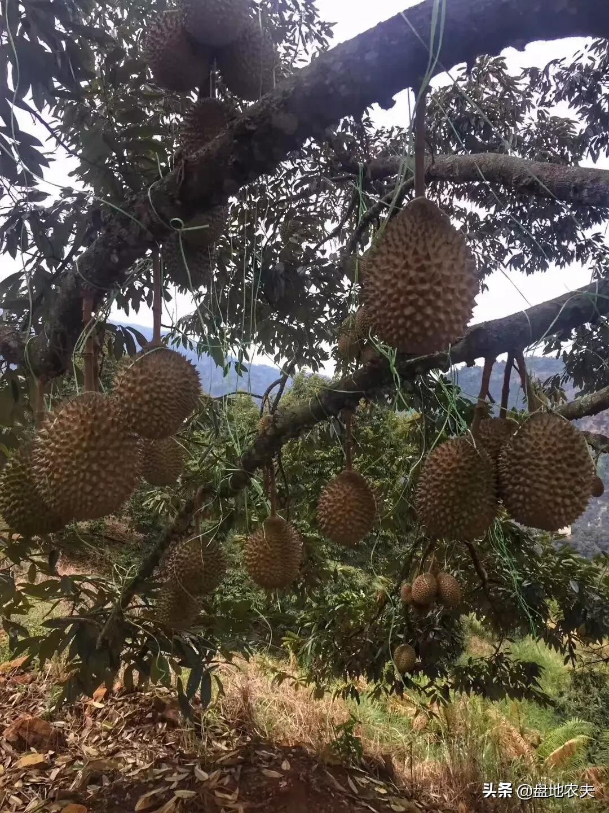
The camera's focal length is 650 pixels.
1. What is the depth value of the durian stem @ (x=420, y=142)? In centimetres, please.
105.0 cm.
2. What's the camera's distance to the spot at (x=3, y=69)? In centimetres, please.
156.3 cm.
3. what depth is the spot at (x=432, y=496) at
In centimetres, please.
156.0 cm.
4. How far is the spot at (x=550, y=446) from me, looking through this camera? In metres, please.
1.447 m.
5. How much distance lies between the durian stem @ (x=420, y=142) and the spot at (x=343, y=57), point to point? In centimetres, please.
31.4 cm.
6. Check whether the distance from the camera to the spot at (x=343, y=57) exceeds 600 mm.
Yes.
